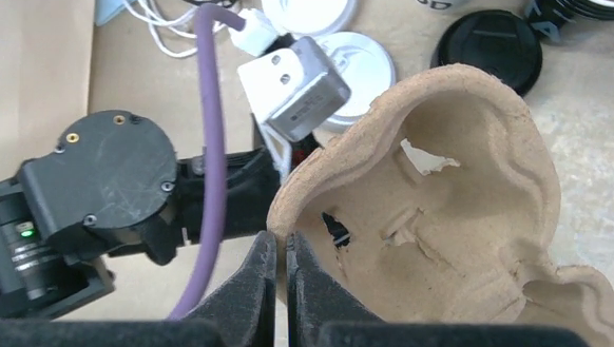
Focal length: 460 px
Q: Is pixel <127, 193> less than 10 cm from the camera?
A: no
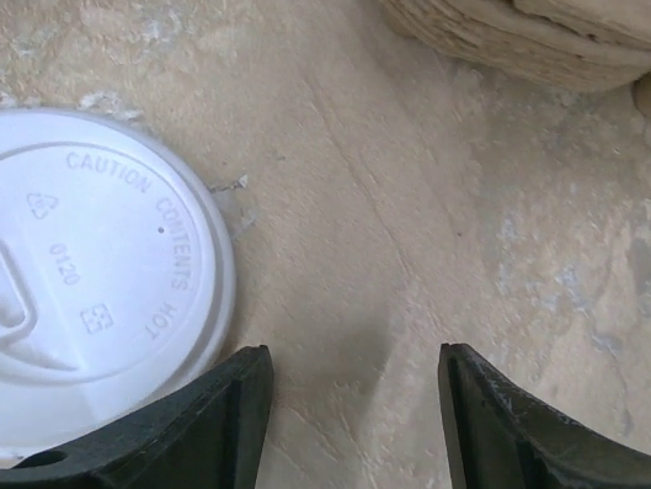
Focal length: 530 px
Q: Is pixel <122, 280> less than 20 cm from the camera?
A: yes
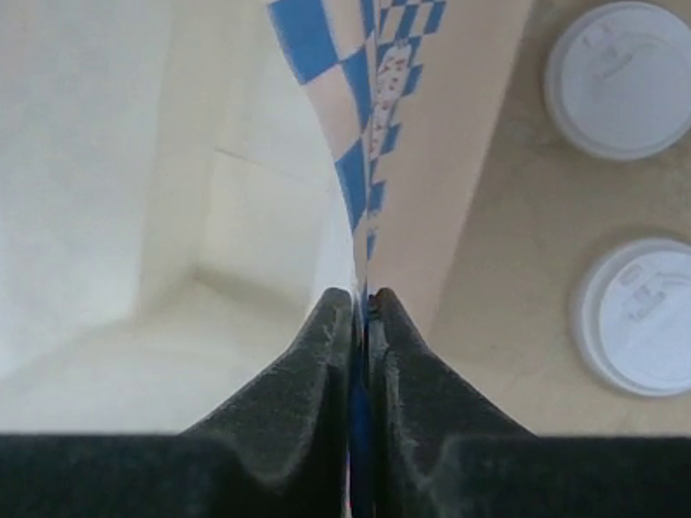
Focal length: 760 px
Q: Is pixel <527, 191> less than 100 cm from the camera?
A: yes
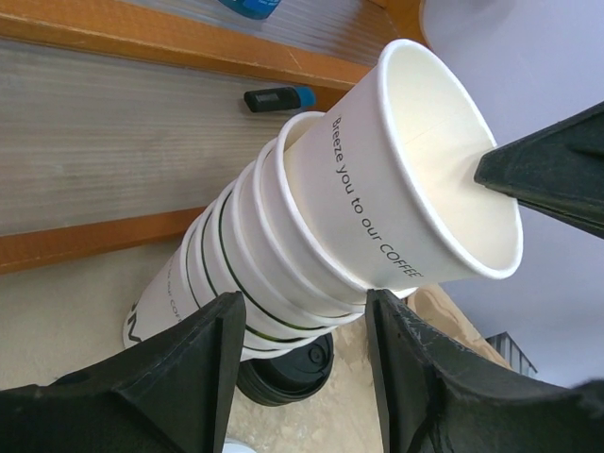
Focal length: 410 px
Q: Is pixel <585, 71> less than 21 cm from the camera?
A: no
